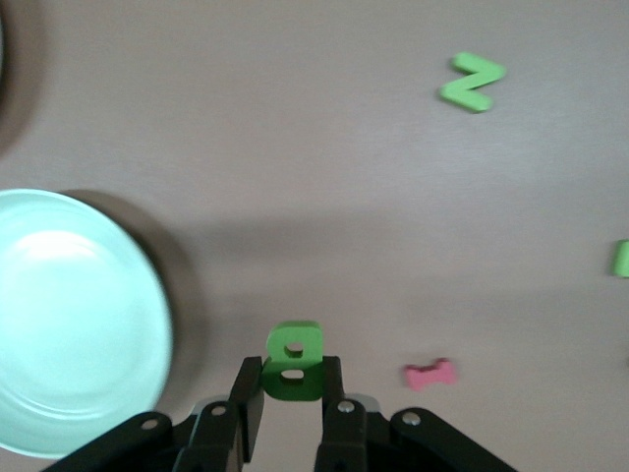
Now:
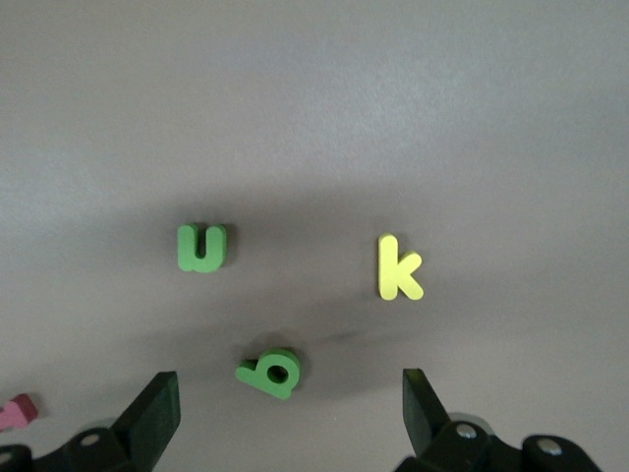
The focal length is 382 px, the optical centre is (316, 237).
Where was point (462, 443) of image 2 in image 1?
on the gripper
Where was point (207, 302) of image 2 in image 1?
[597, 304]
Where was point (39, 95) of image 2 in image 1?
[509, 132]
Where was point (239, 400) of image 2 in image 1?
[601, 387]
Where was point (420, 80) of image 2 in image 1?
out of view
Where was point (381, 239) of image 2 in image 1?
out of view
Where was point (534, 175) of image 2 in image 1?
out of view
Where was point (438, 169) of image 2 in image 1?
out of view
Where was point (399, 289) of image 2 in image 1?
out of view
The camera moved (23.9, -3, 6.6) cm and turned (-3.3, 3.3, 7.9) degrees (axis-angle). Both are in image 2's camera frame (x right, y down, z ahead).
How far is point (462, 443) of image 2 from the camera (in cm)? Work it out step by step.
Match in image 1: it moves with the camera, so can't triangulate
Depth ≈ 9.9 cm
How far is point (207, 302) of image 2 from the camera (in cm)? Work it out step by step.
Match in image 1: (597, 304)
Lens distortion: small
Without the rotation = (597, 304) rotated by (3.3, -3.3, -7.9) degrees = (568, 244)
Disparity in x = 568 − 207 = 361 px
Pixels from centre = 568 − 316 = 252 px
Depth = (focal length × move right − pixels from centre × move ahead) ÷ disparity = (382 × 23.9 − 252 × 6.6) ÷ 361 = (9129.8 − 1663.2) ÷ 361 = 7466.6 ÷ 361 = 20.7 cm
